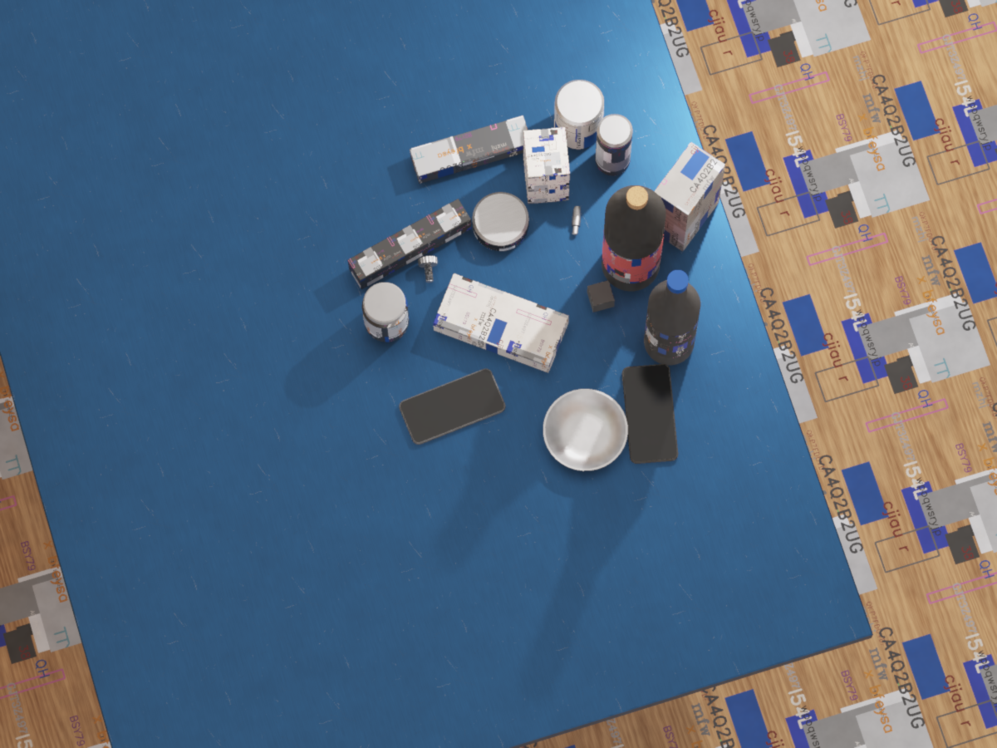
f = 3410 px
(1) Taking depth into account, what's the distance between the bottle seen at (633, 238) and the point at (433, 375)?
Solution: 0.40 metres
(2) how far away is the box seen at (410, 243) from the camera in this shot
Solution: 5.11 metres
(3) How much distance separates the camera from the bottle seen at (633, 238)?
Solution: 4.90 metres
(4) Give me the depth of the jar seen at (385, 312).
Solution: 5.03 metres
